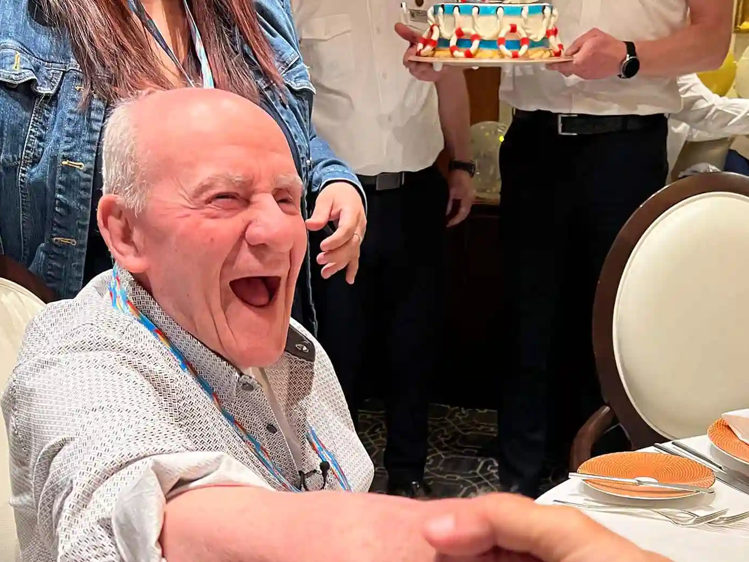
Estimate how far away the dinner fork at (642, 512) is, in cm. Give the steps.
Opposite edges: (554, 503), (727, 512)
Actual span ~ 21.4 cm
Apparent span = sqrt((727 - 554)**2 + (512 - 503)**2) = 173 px
Focal length ~ 890 px
Distance from the camera = focal length * actual span / apparent span = 890 * 21.4 / 173 = 110.1 cm
